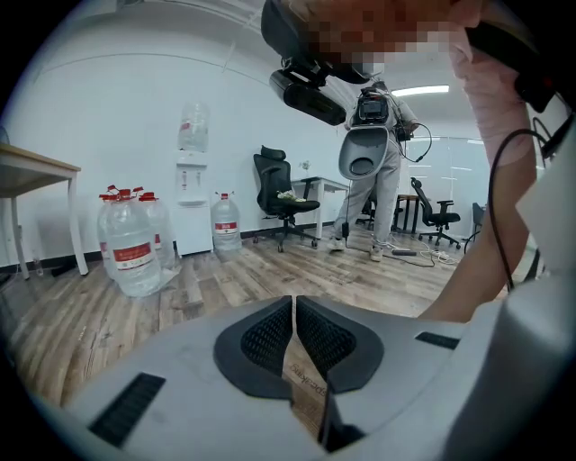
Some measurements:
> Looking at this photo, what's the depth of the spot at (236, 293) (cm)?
58.2 centimeters
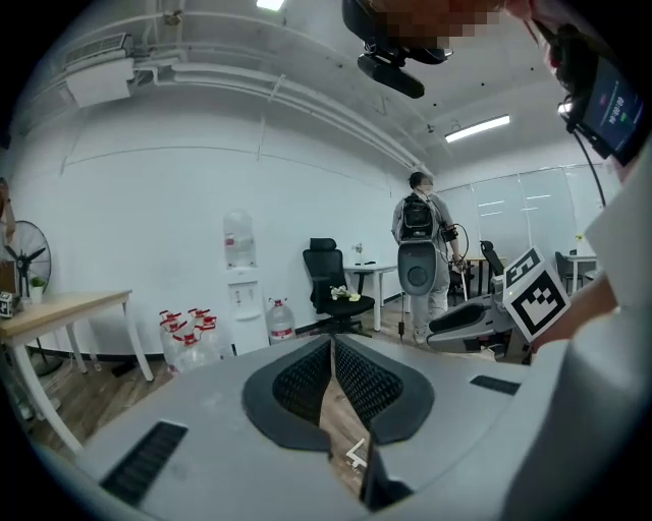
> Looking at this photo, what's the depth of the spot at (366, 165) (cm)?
247.9 centimeters
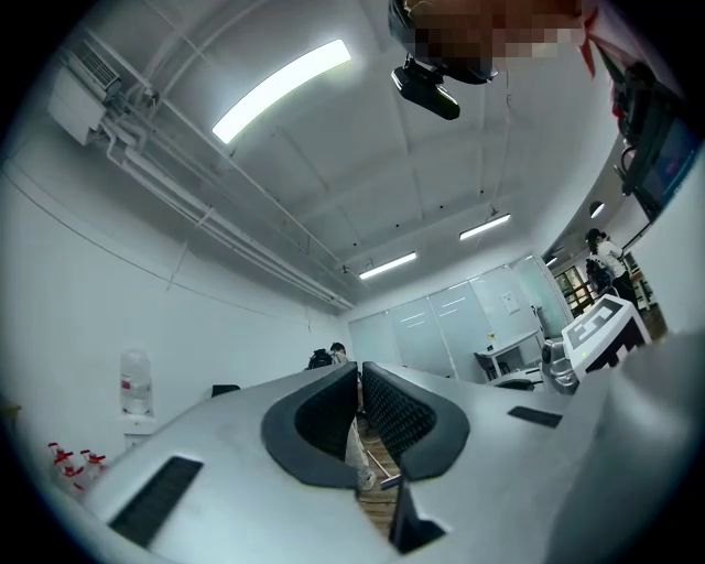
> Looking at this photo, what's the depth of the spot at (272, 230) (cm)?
272.9 centimeters
